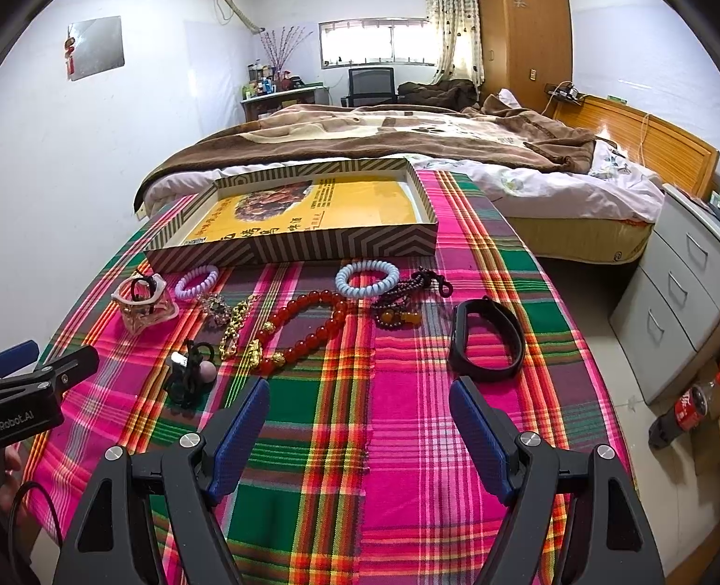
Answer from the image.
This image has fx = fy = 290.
1. Find the real distance, not the image one, between the spot at pixel (402,196) and the striped box located at (312,245).
A. 0.350 meters
B. 0.124 meters
C. 0.247 meters
D. 0.175 meters
D.
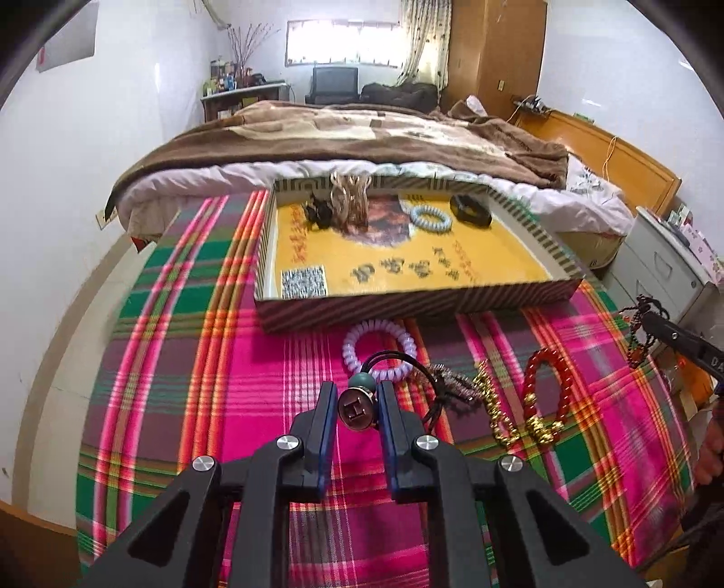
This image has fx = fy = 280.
2. Find the real distance, not the image one, between the round metal charm located at (355,408) and the black wristband located at (471,211).
A. 0.345 meters
B. 0.739 meters
A.
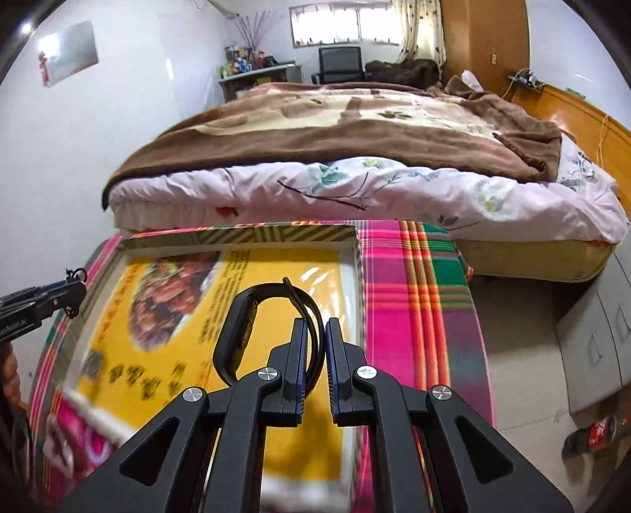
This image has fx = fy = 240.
3. Find the real distance, not the image one, between the spot at pixel (211,85) and the black wristband located at (248,322).
A. 2.525 meters
B. 1.326 meters
C. 4.807 meters
A.
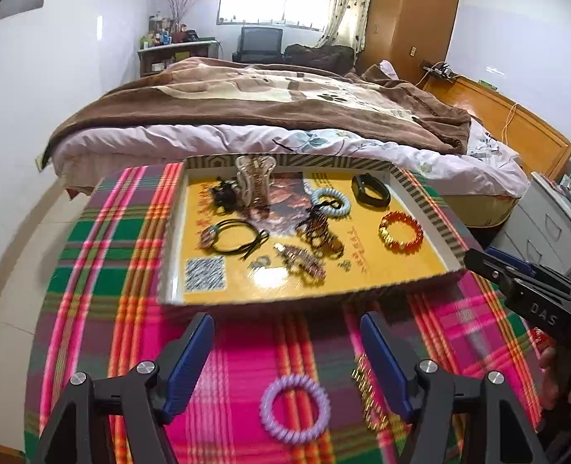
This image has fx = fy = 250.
4. Find the real distance, not the image one, between the tray located at (449,240) and the purple coil located at (295,408).
A. 0.266 meters
B. 0.125 meters
A.
